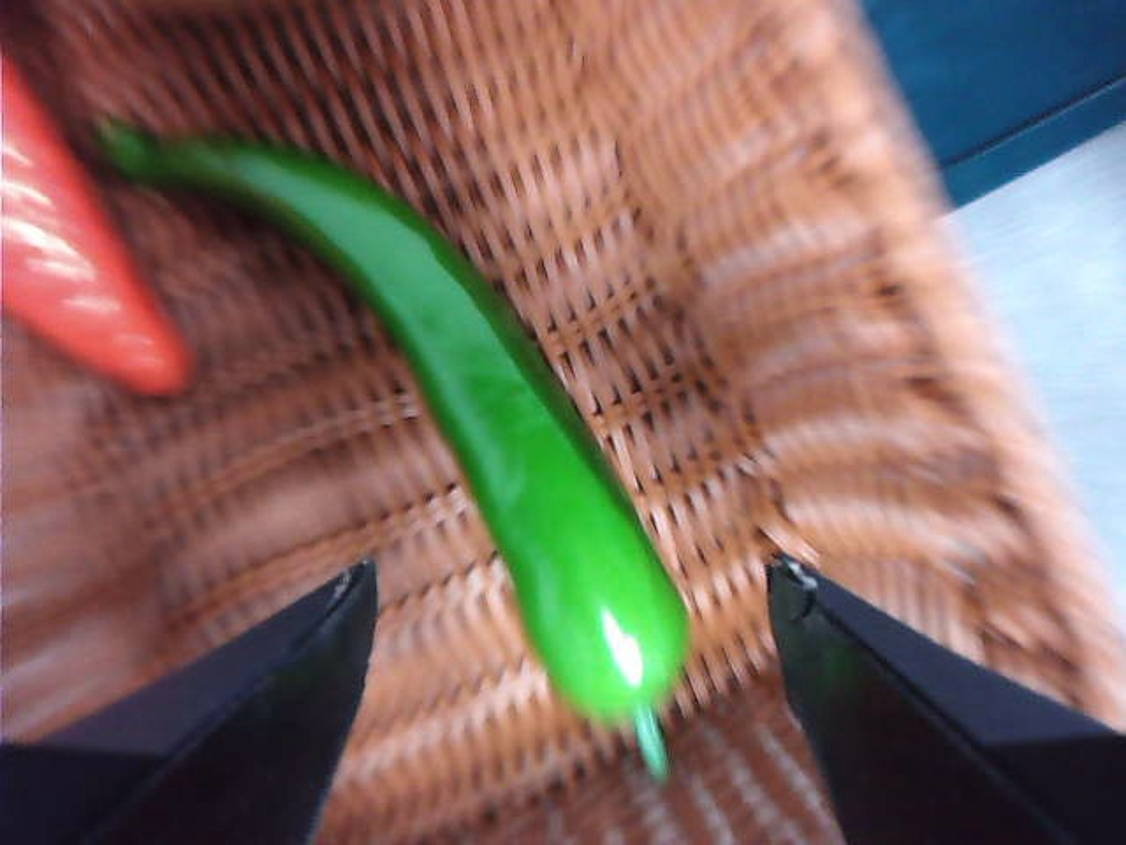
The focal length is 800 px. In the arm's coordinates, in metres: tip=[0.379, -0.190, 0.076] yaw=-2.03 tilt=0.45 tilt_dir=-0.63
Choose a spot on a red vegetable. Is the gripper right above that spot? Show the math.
Red vegetable: at (71, 264)
Spot straight below the gripper: (567, 572)
Offset right in the image ≈ -0.097 m
Offset up in the image ≈ 0.061 m
Image right, in the arm's axes = (cos(yaw), sin(yaw)) = (cos(-2.03), sin(-2.03)) = (-0.443, -0.896)
Image up, in the arm's axes = (-sin(yaw), cos(yaw)) = (0.896, -0.443)
Move = offset right × image right + offset up × image up = -0.097 × (-0.443, -0.896) + 0.061 × (0.896, -0.443) = (0.098, 0.060) m
Target = tip + move = (0.379, -0.190) + (0.098, 0.060) = (0.477, -0.130) m
Distance to move = √(0.098² + 0.060²) = 0.115 m
Lined up (within 0.02 m)? 0.115 ≥ 0.02, so no
